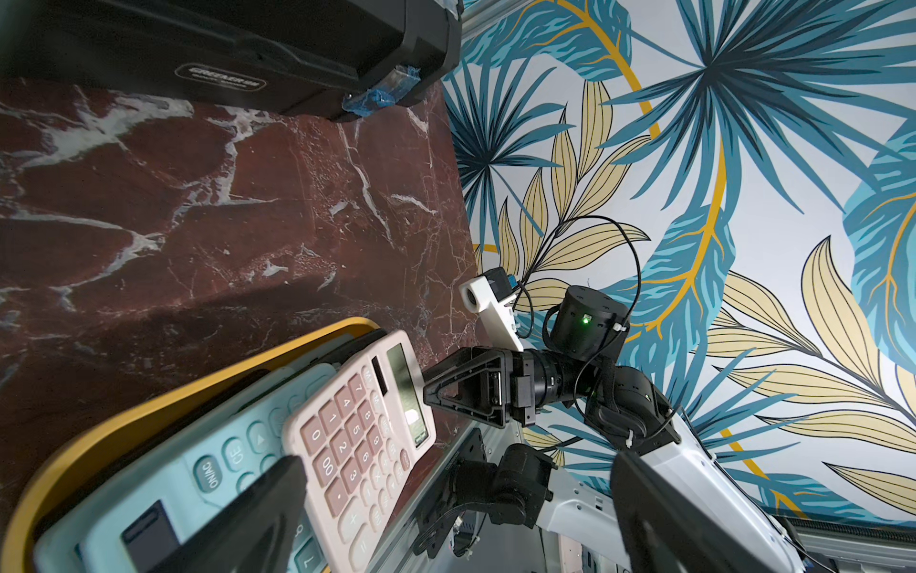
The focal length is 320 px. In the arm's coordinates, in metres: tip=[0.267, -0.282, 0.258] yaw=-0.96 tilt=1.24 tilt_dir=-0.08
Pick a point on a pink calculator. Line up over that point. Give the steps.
Pink calculator: pixel (360, 432)
Going straight down, the gripper lands at: (182, 442)
Error right in the image ≈ 0.099 m
Error up in the image ≈ 0.000 m
Image right, in the arm's axes = (cos(yaw), sin(yaw)) = (cos(-0.96), sin(-0.96)) = (0.574, -0.819)
Image up, in the arm's axes = (-sin(yaw), cos(yaw)) = (0.819, 0.574)
Move = error right × image right + error up × image up = 0.099 × (0.574, -0.819) + 0.000 × (0.819, 0.574) = (0.057, -0.081) m
New position = tip + move = (0.267, -0.282) + (0.057, -0.081) = (0.324, -0.363) m
Length of the move = √(0.057² + (-0.081)²) = 0.099 m
Lined up before the move (within 0.02 m)? 0.099 ≥ 0.02, so no
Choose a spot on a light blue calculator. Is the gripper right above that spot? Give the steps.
Light blue calculator: pixel (144, 512)
Going straight down, the gripper lands at: (182, 442)
Error right in the image ≈ -0.012 m
Error up in the image ≈ -0.026 m
Image right, in the arm's axes = (cos(yaw), sin(yaw)) = (cos(-0.96), sin(-0.96)) = (0.574, -0.819)
Image up, in the arm's axes = (-sin(yaw), cos(yaw)) = (0.819, 0.574)
Move = error right × image right + error up × image up = -0.012 × (0.574, -0.819) + (-0.026) × (0.819, 0.574) = (-0.028, -0.005) m
New position = tip + move = (0.267, -0.282) + (-0.028, -0.005) = (0.239, -0.287) m
Length of the move = √((-0.028)² + (-0.005)²) = 0.028 m
Lined up (within 0.02 m)? 0.028 ≥ 0.02, so no
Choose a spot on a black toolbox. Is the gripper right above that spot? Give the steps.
Black toolbox: pixel (278, 56)
Going straight down, the gripper lands at: (182, 442)
Error right in the image ≈ -0.016 m (measured in the arm's xy plane; from this camera angle, the point appears right of the landing spot)
Error up in the image ≈ 0.225 m
Image right, in the arm's axes = (cos(yaw), sin(yaw)) = (cos(-0.96), sin(-0.96)) = (0.574, -0.819)
Image up, in the arm's axes = (-sin(yaw), cos(yaw)) = (0.819, 0.574)
Move = error right × image right + error up × image up = -0.016 × (0.574, -0.819) + 0.225 × (0.819, 0.574) = (0.175, 0.142) m
New position = tip + move = (0.267, -0.282) + (0.175, 0.142) = (0.442, -0.140) m
Length of the move = √(0.175² + 0.142²) = 0.225 m
Lined up (within 0.02 m)? 0.225 ≥ 0.02, so no
